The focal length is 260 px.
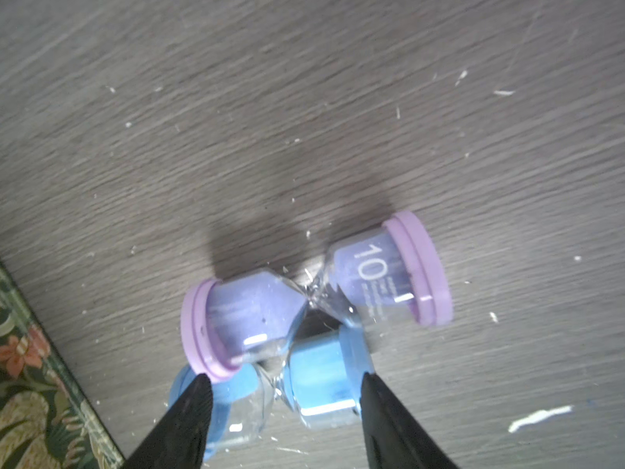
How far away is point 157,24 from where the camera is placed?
106mm

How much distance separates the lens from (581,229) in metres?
0.125

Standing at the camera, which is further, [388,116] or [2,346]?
[2,346]

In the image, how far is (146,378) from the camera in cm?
16.7

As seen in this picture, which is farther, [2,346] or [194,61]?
[2,346]

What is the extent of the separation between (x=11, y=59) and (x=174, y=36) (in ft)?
0.262

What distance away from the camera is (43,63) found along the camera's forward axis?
112 millimetres

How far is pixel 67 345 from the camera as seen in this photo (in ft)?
0.532

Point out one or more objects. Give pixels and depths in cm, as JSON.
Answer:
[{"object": "blue hourglass", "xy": [319, 385], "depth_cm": 12.0}, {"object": "purple hourglass", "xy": [250, 313], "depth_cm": 11.3}]

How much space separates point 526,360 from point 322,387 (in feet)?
0.374

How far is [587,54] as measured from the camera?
4.16 inches

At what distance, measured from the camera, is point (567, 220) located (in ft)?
0.408

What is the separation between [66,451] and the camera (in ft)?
0.541

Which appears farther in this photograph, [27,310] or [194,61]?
[27,310]

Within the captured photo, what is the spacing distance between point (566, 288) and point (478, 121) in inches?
3.50

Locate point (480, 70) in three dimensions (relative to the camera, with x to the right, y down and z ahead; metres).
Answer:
(0.066, -0.060, 0.108)

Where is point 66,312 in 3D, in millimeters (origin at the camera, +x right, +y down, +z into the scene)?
(-154, 45, 154)

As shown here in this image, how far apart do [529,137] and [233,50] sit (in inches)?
5.03
